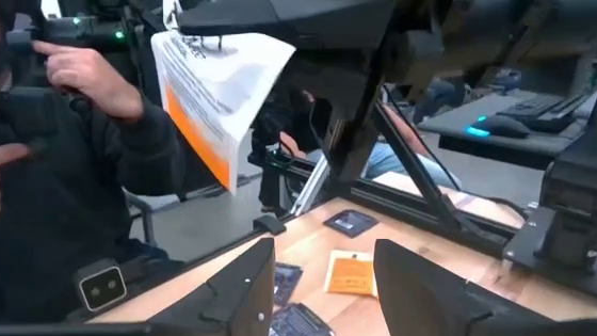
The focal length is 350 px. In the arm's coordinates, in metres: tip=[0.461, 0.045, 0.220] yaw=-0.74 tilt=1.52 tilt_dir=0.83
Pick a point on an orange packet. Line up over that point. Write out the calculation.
Orange packet: at (350, 276)
Where the gripper would land: below the image
Error right in the image ≈ 0.065 m
Error up in the image ≈ 0.277 m
Image right, in the arm's axes = (cos(yaw), sin(yaw)) = (cos(-0.74), sin(-0.74)) = (0.738, -0.674)
Image up, in the arm's axes = (-sin(yaw), cos(yaw)) = (0.674, 0.738)
Move = error right × image right + error up × image up = 0.065 × (0.738, -0.674) + 0.277 × (0.674, 0.738) = (0.235, 0.161) m
Target = tip + move = (0.461, 0.045) + (0.235, 0.161) = (0.696, 0.206) m
Distance to move = √(0.235² + 0.161²) = 0.285 m
Lined up before moving (within 0.02 m)? 0.285 ≥ 0.02, so no
